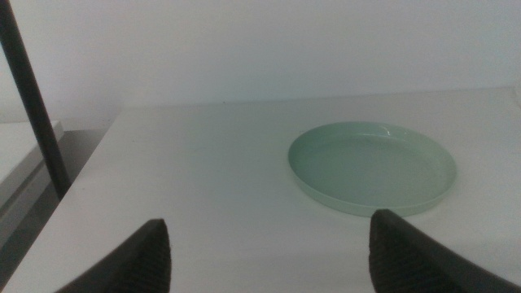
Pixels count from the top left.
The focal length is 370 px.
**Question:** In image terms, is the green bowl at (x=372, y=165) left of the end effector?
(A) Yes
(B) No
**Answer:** B

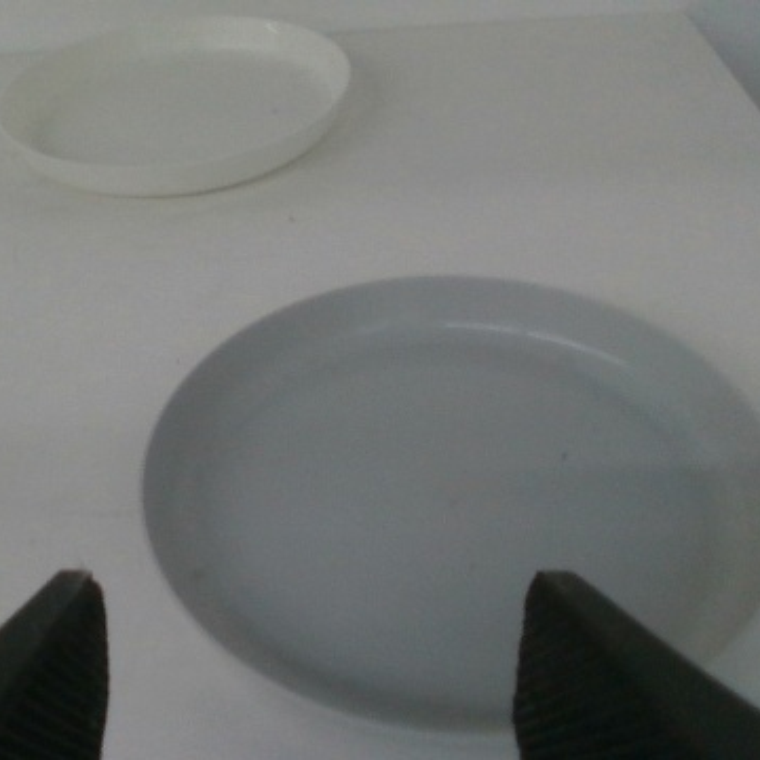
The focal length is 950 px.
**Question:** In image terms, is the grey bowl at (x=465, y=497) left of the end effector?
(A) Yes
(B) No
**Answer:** B

